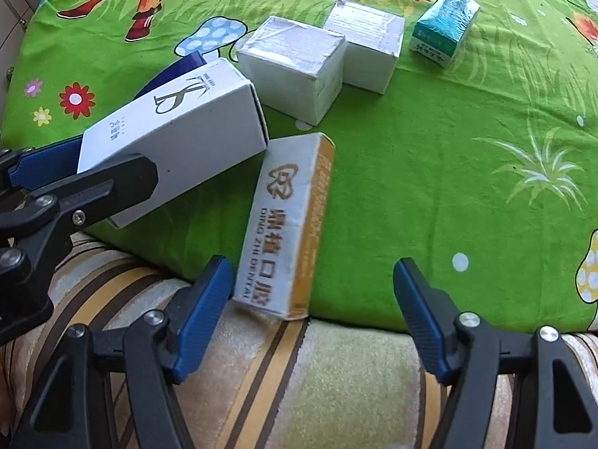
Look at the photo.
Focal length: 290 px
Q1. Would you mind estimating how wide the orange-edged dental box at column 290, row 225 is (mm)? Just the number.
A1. 31

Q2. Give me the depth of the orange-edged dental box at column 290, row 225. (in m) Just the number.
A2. 0.117

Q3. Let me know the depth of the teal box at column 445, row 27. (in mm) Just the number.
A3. 158

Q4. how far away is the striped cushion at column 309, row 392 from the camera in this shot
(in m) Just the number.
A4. 0.082

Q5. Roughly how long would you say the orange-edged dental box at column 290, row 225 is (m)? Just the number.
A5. 0.076

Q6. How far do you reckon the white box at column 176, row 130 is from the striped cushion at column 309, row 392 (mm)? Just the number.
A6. 107

